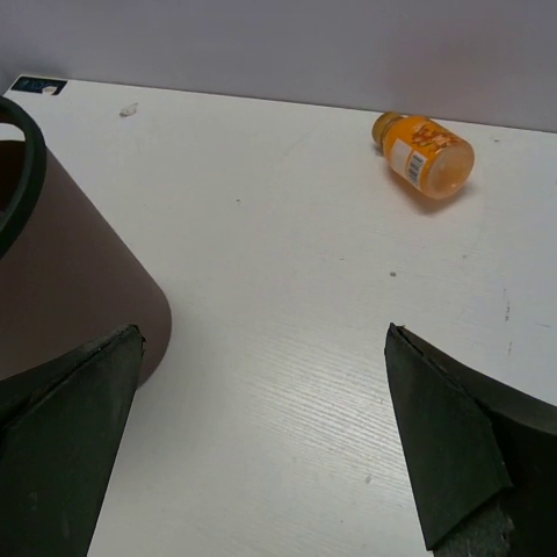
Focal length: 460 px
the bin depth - 30.7 cm
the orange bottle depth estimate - 43.8 cm
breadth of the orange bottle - 5.9 cm
